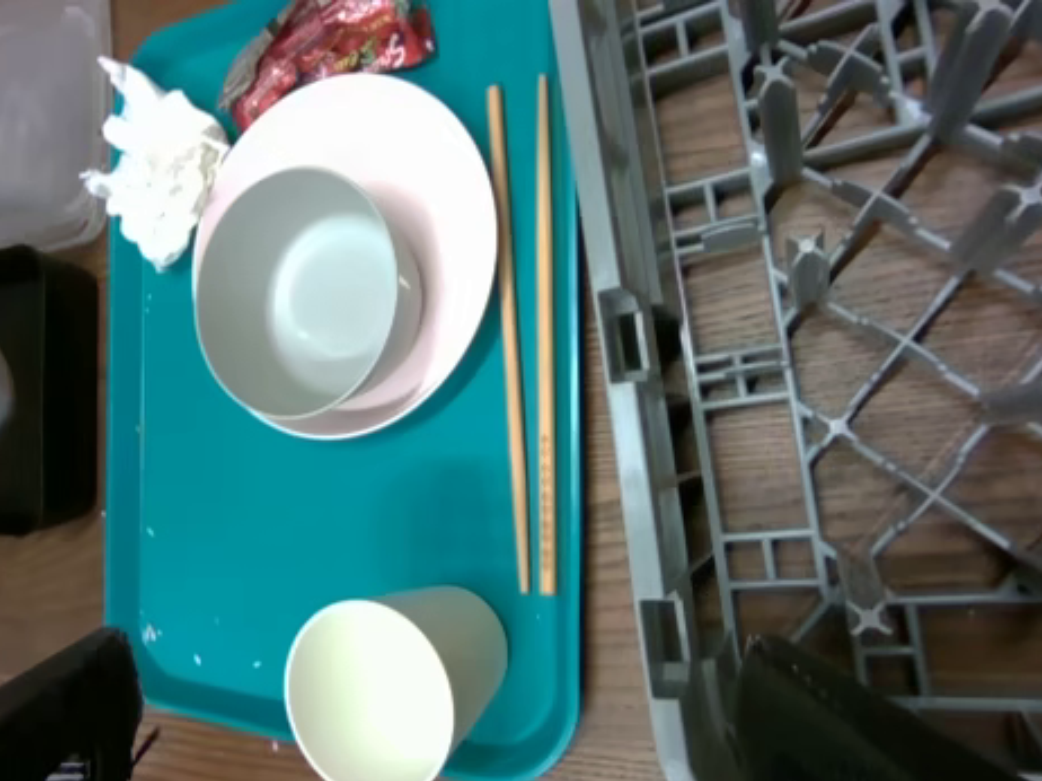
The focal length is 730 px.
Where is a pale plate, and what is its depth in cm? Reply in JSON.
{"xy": [361, 125], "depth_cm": 37.5}
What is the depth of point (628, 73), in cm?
27.9
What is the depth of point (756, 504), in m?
0.29
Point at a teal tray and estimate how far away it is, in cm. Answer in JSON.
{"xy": [267, 527], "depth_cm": 41.2}
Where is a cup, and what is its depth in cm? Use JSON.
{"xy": [398, 664], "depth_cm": 29.0}
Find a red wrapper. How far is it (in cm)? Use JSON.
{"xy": [328, 37], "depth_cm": 36.9}
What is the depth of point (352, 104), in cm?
37.3
